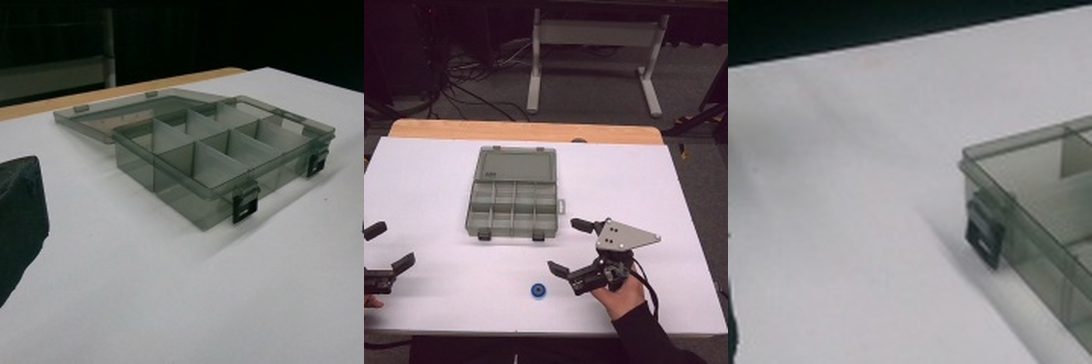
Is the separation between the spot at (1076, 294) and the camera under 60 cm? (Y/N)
Y

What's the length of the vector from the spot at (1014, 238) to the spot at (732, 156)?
21.0 cm

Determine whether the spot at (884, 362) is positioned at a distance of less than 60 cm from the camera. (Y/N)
Y

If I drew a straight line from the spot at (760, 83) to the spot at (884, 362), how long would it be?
31.9 cm

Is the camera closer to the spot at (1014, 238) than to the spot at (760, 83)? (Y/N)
Y

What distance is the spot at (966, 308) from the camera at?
27.5 cm

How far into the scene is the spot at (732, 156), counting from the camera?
40.7 cm

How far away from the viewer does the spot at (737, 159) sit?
40.4 cm

